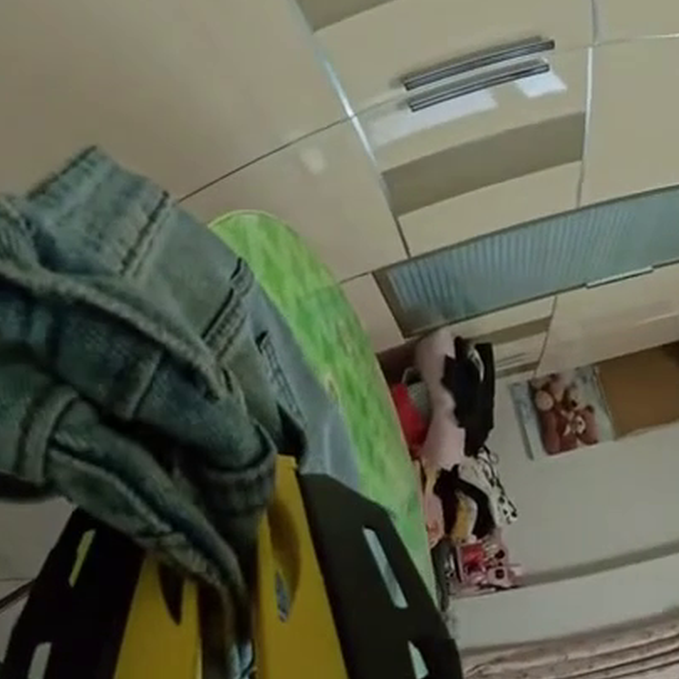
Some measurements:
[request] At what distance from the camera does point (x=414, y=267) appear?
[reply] Approximately 120.7 cm.
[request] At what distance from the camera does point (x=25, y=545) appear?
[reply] Approximately 88.5 cm.
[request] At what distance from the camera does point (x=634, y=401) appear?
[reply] Approximately 241.6 cm.
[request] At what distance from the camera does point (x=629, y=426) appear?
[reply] Approximately 239.1 cm.
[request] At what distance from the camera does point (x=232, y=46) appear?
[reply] Approximately 56.9 cm.
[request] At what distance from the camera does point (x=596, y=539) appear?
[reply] Approximately 221.1 cm.
